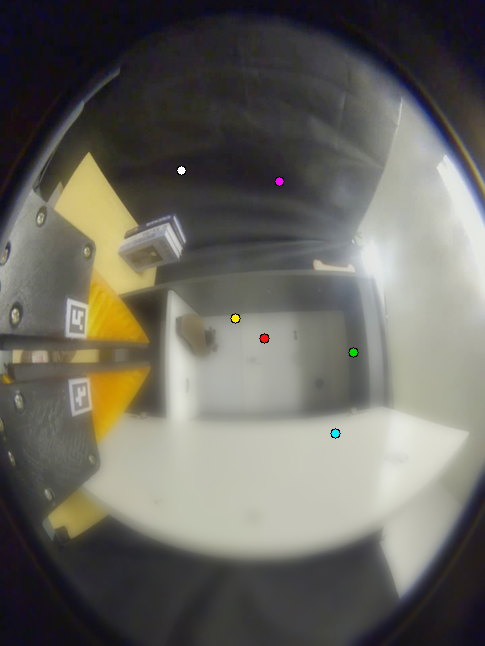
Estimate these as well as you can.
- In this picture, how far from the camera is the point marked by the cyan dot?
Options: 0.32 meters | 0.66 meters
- 0.32 meters
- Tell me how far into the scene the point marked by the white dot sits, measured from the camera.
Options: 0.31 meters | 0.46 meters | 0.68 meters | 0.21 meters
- 0.68 meters
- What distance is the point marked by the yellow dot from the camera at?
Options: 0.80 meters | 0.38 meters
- 0.80 meters
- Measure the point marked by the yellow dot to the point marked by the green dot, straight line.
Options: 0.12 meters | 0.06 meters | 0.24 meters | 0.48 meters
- 0.48 meters
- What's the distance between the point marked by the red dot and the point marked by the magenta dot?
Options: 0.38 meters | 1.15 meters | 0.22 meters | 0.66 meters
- 0.66 meters
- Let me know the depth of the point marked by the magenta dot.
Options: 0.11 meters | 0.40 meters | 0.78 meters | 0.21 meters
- 0.78 meters
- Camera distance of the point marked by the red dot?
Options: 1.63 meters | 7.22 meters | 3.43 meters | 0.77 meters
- 0.77 meters
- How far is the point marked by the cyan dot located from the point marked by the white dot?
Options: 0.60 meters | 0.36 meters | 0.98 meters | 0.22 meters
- 0.98 meters
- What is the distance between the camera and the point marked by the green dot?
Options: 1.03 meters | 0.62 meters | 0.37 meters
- 0.62 meters
